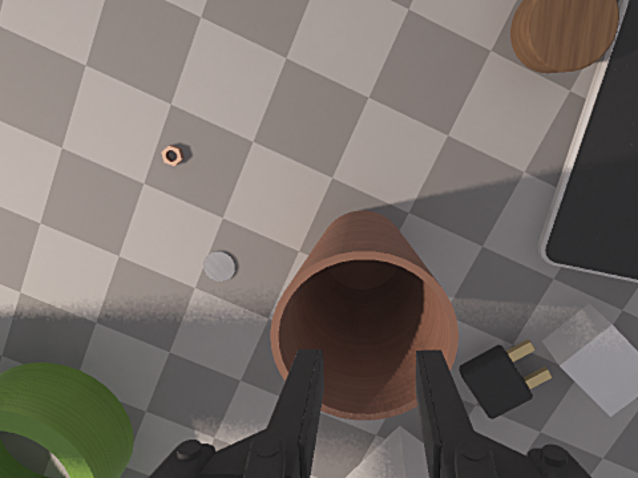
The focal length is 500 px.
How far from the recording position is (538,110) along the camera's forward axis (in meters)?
0.260

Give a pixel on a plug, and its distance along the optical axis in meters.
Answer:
[501,379], 0.291 meters

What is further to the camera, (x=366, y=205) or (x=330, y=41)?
(x=366, y=205)

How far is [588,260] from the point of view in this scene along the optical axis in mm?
272

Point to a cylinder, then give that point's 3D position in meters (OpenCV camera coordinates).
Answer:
(562, 33), at (0.112, -0.094, 0.224)

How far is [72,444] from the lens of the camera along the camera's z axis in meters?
0.284

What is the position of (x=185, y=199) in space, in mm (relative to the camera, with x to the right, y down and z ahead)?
(-75, -22, 289)

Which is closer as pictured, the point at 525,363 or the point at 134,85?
the point at 134,85

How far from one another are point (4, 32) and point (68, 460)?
0.231m

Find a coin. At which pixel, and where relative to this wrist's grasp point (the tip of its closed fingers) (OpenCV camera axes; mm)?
[219, 266], offset (-71, -21, 156)

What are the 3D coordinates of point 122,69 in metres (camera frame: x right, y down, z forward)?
(-0.102, -0.089, 0.271)

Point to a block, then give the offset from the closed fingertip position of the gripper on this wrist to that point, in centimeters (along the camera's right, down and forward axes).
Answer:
(601, 360), offset (14.1, 3.0, 12.6)

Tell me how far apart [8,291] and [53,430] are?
0.090m

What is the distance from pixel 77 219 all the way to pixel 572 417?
0.324 metres

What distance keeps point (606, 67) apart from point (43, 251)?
0.325 meters

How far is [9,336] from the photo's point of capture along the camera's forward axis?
0.323 meters

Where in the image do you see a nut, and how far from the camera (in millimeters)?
(169, 159), 280 millimeters

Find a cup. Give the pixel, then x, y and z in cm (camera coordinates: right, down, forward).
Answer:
(364, 318), at (2.4, 4.1, 26.3)

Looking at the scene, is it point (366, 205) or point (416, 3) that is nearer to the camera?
point (416, 3)

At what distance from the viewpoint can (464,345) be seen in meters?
0.302

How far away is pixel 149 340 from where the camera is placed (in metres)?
0.317

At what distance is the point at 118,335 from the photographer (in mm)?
317

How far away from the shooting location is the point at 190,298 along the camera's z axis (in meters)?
0.306
